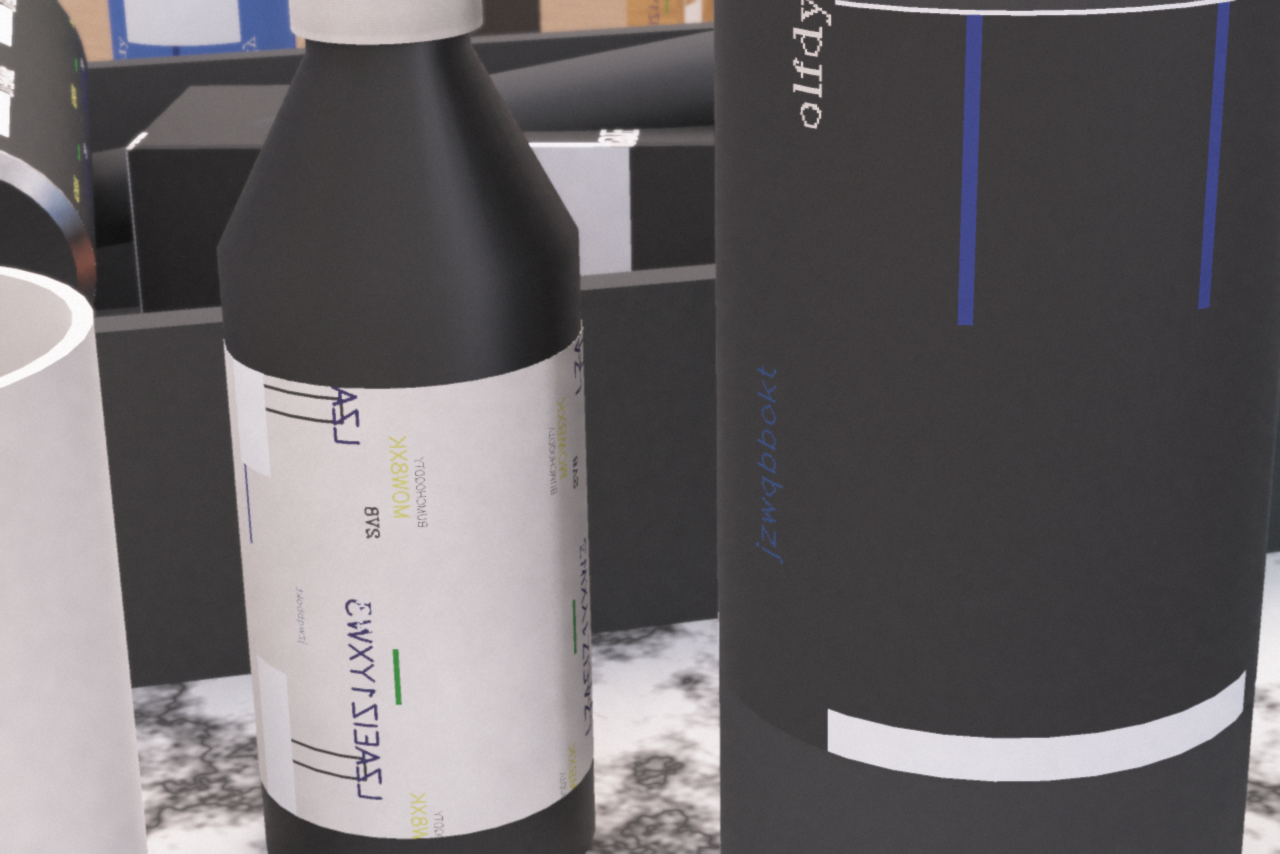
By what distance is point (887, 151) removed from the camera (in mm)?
329

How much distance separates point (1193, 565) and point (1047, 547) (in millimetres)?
25

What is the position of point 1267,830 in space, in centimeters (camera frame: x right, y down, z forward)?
(11.0, 7.1, 42.0)

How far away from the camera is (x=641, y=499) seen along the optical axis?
49.2cm

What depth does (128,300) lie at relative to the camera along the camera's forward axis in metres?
0.709

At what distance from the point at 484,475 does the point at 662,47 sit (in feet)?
0.844

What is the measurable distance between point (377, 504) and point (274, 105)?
293 millimetres

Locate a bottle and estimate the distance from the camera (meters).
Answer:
(410, 452), 0.370 meters

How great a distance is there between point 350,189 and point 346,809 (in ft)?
0.340

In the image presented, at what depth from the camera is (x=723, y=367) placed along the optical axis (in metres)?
0.371

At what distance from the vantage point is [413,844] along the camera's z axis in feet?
1.292

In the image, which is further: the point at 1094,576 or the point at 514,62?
the point at 514,62

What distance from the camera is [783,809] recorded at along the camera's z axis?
37.8 cm

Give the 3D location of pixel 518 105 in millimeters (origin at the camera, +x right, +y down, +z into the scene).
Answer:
(-31, -82, 608)

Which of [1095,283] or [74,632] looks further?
[74,632]

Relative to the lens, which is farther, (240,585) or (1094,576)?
(240,585)

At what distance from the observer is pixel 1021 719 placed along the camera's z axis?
353mm

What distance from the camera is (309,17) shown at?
365mm
